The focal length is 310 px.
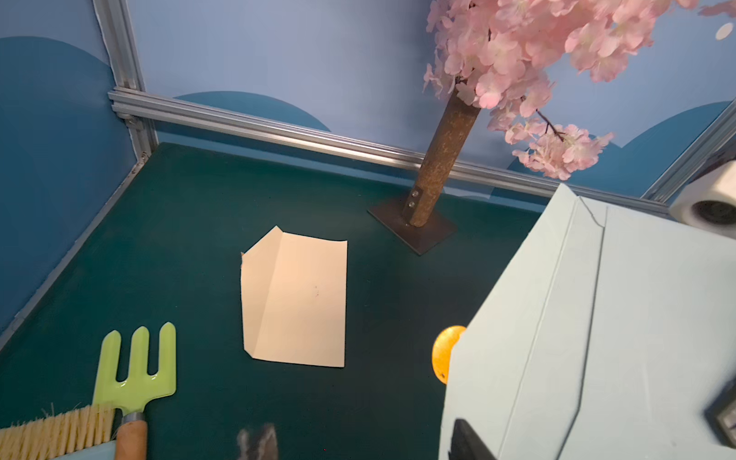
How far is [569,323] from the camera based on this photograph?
153 millimetres

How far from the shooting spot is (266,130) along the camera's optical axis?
581 millimetres

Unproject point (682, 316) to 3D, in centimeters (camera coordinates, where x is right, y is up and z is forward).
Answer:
(16.4, -4.2, 15.9)

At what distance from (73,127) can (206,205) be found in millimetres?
192

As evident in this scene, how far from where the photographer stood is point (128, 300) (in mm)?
365

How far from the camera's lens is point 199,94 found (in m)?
0.568

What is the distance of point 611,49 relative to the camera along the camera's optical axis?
0.287 meters

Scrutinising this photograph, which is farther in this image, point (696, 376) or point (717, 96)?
point (717, 96)

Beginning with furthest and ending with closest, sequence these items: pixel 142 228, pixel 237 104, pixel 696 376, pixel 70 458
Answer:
pixel 237 104, pixel 142 228, pixel 70 458, pixel 696 376

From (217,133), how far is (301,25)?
9.49 inches

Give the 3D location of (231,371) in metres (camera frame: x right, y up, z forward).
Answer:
(-0.154, -0.150, 0.336)

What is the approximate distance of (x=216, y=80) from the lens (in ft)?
1.825

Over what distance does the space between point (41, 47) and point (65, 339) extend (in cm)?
33.2

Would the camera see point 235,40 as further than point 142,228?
Yes

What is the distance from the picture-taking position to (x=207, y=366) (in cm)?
33.3

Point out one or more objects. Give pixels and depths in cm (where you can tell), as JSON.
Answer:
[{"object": "orange wax seal", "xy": [447, 353]}, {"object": "envelope", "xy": [620, 358], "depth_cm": 15.1}, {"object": "green garden fork", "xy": [135, 371], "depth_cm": 30.9}, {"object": "brush", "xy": [26, 443], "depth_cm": 25.1}]

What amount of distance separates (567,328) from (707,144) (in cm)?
83.4

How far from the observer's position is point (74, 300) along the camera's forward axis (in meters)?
0.351
